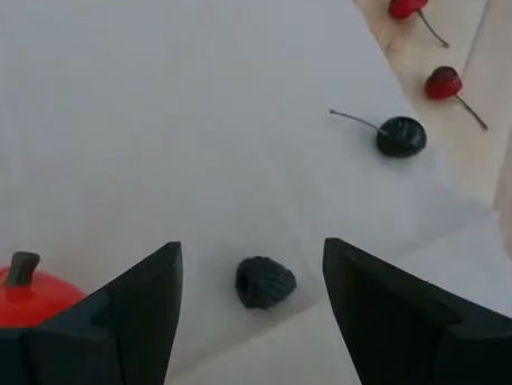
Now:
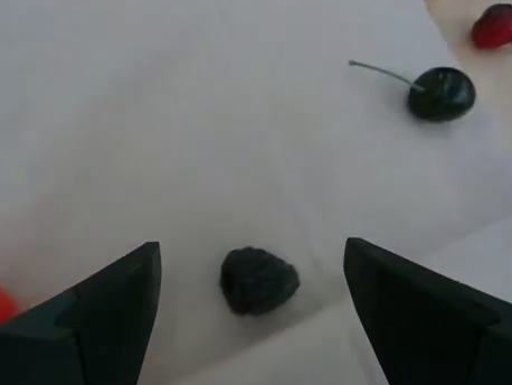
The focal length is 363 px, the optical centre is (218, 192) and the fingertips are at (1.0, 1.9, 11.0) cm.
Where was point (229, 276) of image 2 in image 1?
[243, 279]
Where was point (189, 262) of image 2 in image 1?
[211, 268]
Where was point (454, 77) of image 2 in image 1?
[410, 125]
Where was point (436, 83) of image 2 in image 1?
[397, 129]
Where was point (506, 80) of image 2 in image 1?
[452, 124]
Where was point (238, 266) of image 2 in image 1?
[250, 271]
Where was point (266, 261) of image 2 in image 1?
[272, 267]
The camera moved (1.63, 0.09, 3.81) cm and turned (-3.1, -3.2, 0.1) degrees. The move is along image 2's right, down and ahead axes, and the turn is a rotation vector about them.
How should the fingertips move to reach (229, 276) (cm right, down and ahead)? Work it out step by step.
In image 1: (243, 279)
Lens distortion: small
With the camera's turn undone = (243, 279) rotated by (3.1, 3.2, -0.1) degrees = (263, 259)
Disparity in x = 263 − 229 = 34 px
Pixels from centre = 263 − 218 = 45 px
Depth = (focal length × move right − pixels from centre × move ahead) ÷ disparity = (363 × 1.63 − 45 × 3.81) ÷ 34 = (591.69 − 171.45) ÷ 34 = 420.24 ÷ 34 = 12.4 cm
Right of the camera = (x − centre x) × depth ÷ focal length = (229 − 218) × 12.4 ÷ 363 = 0.4 cm
Down from the camera = (y − centre y) × depth ÷ focal length = (276 − 192) × 12.4 ÷ 363 = 2.9 cm
From the fingertips = (right, down, depth) − fingertips = (0.4, 2.9, 12.4) − (1.0, 1.9, 11.0) = (-0.6, 1.0, 1.4) cm
Would the fingertips close on that exact spot? maybe
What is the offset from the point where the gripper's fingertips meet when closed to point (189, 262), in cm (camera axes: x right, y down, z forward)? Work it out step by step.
In image 1: (211, 268)
Lens distortion: small
With the camera's turn undone = (211, 268) rotated by (3.1, 3.2, -0.1) degrees = (231, 248)
Disparity in x = 231 − 189 = 42 px
Pixels from centre = 231 − 218 = 13 px
Depth = (focal length × move right − pixels from centre × move ahead) ÷ disparity = (363 × 1.63 − 13 × 3.81) ÷ 42 = (591.69 − 49.53) ÷ 42 = 542.16 ÷ 42 = 12.9 cm
Right of the camera = (x − centre x) × depth ÷ focal length = (189 − 218) × 12.9 ÷ 363 = -1.0 cm
Down from the camera = (y − centre y) × depth ÷ focal length = (262 − 192) × 12.9 ÷ 363 = 2.5 cm
From the fingertips = (right, down, depth) − fingertips = (-1.0, 2.5, 12.9) − (1.0, 1.9, 11.0) = (-2.0, 0.6, 1.9) cm
Would the fingertips close on that exact spot? no
